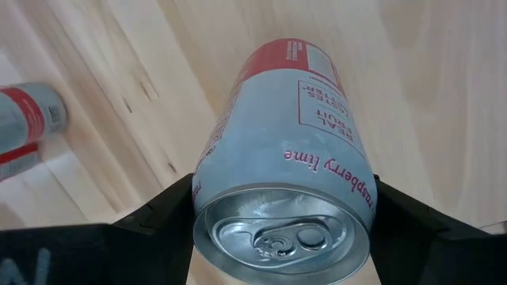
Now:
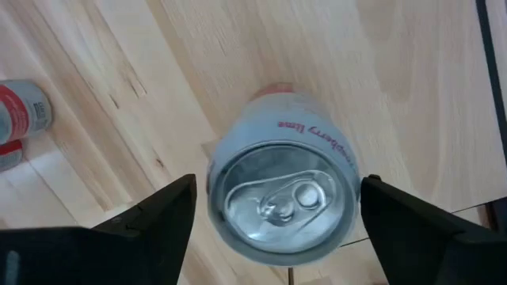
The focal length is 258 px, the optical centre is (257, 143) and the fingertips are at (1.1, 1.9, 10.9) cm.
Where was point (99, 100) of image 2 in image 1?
[112, 104]
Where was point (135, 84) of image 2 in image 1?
[147, 87]
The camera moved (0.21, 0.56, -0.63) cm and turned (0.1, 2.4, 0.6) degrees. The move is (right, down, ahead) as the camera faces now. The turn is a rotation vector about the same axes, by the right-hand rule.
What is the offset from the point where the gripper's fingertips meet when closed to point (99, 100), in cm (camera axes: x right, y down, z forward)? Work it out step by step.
Same point in image 1: (112, 104)
Lens distortion: small
Without the rotation = (112, 104) rotated by (-0.1, -2.4, -0.6) degrees = (97, 105)
Disparity in y = 105 − 100 = 5 px, too small to triangulate
Estimated depth ≈ 26.5 cm
Right of the camera ≈ -16.4 cm
Down from the camera ≈ -4.5 cm
Offset = (right, down, depth) − fingertips = (-16.4, -4.5, 26.5) − (1.1, 1.9, 10.9) = (-17.5, -6.4, 15.6) cm
Between the fingers? no
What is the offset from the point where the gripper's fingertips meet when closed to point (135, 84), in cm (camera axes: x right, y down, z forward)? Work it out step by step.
Same point in image 1: (147, 87)
Lens distortion: small
Without the rotation = (147, 87) rotated by (-0.1, -2.4, -0.6) degrees = (133, 88)
Disparity in y = 88 − 84 = 4 px, too small to triangulate
Estimated depth ≈ 25.6 cm
Right of the camera = (x − centre x) × depth ÷ focal length = (135 − 257) × 25.6 ÷ 258 = -12.1 cm
Down from the camera = (y − centre y) × depth ÷ focal length = (84 − 143) × 25.6 ÷ 258 = -5.9 cm
Offset = (right, down, depth) − fingertips = (-12.1, -5.9, 25.6) − (1.1, 1.9, 10.9) = (-13.2, -7.8, 14.7) cm
Between the fingers? no
